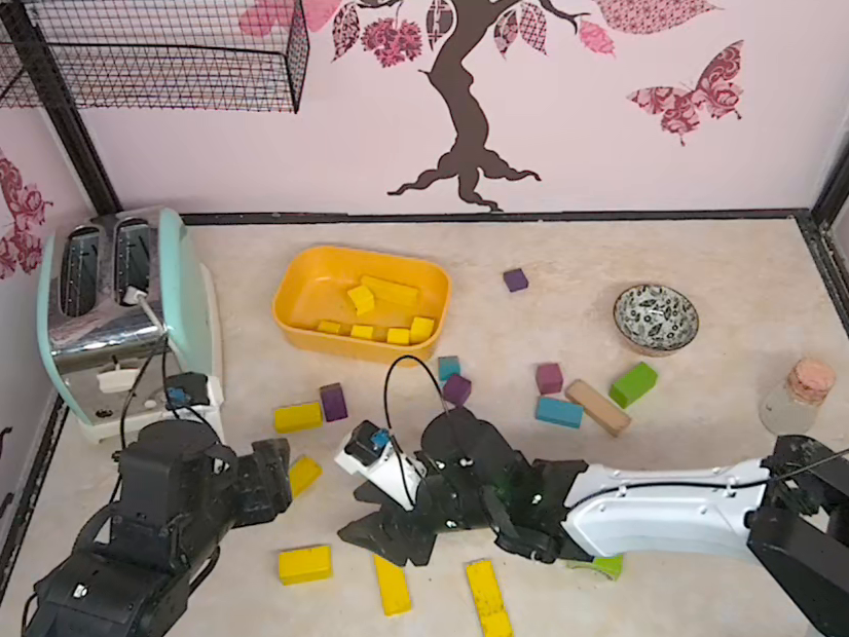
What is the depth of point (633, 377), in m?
1.028
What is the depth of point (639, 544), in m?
0.588
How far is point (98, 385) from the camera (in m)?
0.870
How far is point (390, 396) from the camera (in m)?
1.032
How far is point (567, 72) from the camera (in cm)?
109.1
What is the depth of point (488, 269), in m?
1.159
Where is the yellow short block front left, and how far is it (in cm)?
(305, 565), 85.5 cm
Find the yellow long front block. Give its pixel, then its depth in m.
(482, 573), 0.859 m
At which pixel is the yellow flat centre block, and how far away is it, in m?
(390, 296), 1.116 m
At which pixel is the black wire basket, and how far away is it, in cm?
(137, 51), 123.6 cm
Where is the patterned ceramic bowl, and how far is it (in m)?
(651, 317), 1.089 m
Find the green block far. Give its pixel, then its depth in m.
(638, 383), 1.026 m
